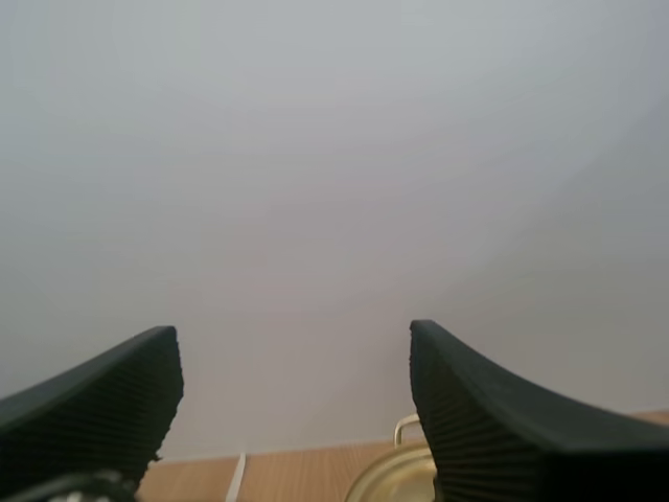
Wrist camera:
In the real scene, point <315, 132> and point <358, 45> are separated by four inches, point to point.
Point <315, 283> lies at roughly nineteen inches from the camera.
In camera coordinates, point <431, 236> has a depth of eighteen inches.
